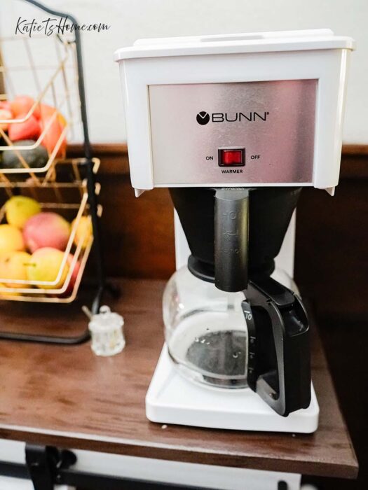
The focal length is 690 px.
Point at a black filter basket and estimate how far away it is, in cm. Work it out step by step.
Position in the image: (258, 227)
Opposite edges: (184, 229), (287, 225)
Apparent size = √((287 − 184)² + (229 − 225)²) = 103 px
Actual size ≈ 9.3 cm
Distance from the camera = focal length × actual size / apparent size = 690 × 9.3 / 103 = 62.3 cm
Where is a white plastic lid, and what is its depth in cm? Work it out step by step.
Position in the image: (236, 43)
Opposite edges: (114, 54), (352, 39)
Apparent size = √((352 − 114)² + (54 − 39)²) = 238 px
Actual size ≈ 18.7 cm
Distance from the camera = focal length × actual size / apparent size = 690 × 18.7 / 238 = 54.2 cm
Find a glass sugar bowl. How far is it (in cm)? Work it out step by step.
Position in the image: (106, 332)
Opposite edges: (104, 306), (108, 355)
Apparent size = √((108 − 104)² + (355 − 306)²) = 49 px
Actual size ≈ 5.4 cm
Distance from the camera = focal length × actual size / apparent size = 690 × 5.4 / 49 = 76.0 cm
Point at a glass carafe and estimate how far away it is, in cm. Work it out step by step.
Position in the image: (206, 330)
Opposite edges: (179, 269), (233, 388)
Apparent size = √((233 − 179)² + (388 − 269)²) = 131 px
Actual size ≈ 13.6 cm
Distance from the camera = focal length × actual size / apparent size = 690 × 13.6 / 131 = 71.6 cm
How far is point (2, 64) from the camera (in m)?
0.876
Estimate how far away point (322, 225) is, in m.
0.867
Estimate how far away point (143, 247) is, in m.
0.929
